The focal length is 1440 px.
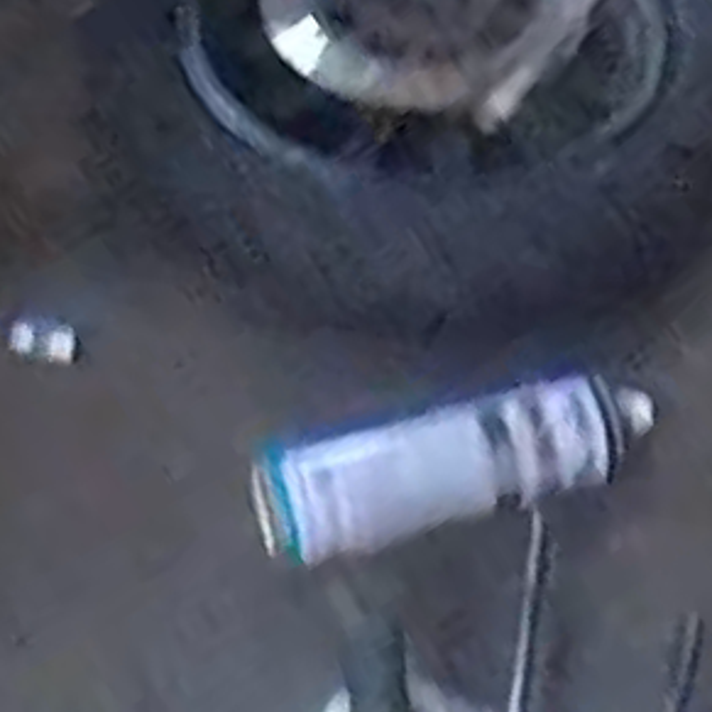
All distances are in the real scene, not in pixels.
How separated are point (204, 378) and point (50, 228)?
132 mm

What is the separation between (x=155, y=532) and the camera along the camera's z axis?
867mm

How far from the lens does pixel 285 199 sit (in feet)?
2.93

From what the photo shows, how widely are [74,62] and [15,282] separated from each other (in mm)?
214

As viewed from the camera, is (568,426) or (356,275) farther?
(356,275)

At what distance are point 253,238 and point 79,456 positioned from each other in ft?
0.56

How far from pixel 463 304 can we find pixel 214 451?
183 millimetres

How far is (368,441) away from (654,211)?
26.5cm

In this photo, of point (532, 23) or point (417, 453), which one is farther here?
point (532, 23)

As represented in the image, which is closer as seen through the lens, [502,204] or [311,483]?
[311,483]

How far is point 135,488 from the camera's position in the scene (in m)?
0.87

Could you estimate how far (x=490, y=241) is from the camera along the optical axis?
0.91m

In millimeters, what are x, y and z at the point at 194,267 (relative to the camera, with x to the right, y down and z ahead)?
(-100, -54, 886)

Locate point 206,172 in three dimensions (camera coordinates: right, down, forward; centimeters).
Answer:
(-9.4, -11.6, 90.4)

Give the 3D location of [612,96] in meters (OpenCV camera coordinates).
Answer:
(0.167, -0.168, 0.925)

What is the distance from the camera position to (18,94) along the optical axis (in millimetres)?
1018

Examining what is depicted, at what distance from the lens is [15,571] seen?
840 millimetres

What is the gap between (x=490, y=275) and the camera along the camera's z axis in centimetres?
91.0

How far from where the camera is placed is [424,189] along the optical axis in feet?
2.96

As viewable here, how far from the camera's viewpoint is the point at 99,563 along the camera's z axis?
0.85m

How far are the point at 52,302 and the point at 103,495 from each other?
12.1 centimetres
